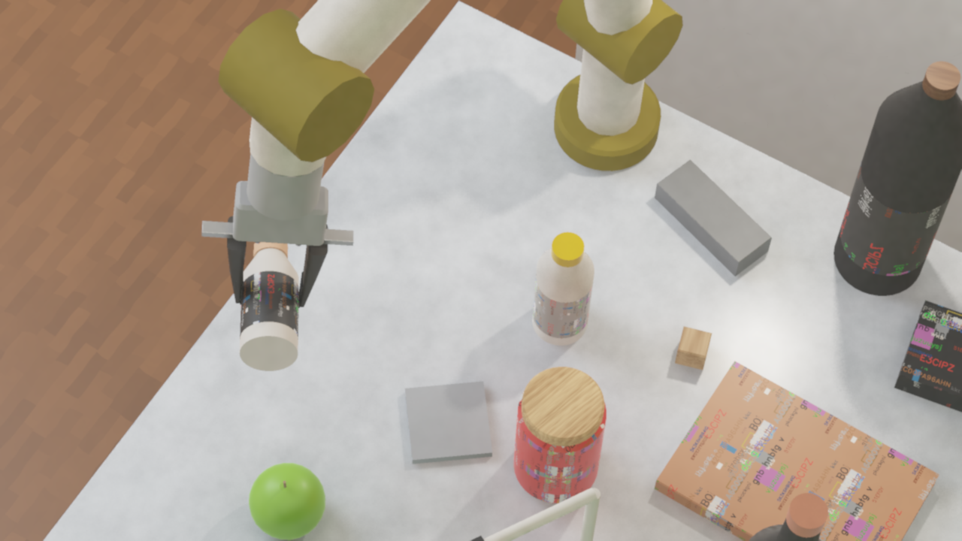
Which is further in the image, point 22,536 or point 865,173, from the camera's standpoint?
point 22,536

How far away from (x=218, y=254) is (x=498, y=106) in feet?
2.452

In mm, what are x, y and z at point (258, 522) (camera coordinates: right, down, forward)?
(-200, 226, 1908)

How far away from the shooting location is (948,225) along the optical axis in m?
2.655

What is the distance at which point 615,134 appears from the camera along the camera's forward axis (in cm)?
212.7

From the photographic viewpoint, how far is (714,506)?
1945mm

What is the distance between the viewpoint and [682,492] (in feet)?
6.401

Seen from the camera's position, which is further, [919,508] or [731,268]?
[731,268]

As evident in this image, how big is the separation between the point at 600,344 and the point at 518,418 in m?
0.196

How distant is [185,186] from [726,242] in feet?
3.358

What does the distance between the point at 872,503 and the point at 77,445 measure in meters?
1.130

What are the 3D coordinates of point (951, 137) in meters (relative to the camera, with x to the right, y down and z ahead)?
(0.413, -0.117, 1.868)

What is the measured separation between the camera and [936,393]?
6.586ft

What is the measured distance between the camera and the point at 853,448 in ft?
6.486

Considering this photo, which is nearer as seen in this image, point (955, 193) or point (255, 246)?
point (255, 246)

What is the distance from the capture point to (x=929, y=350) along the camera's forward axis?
202.0cm

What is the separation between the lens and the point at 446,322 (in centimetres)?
205.6
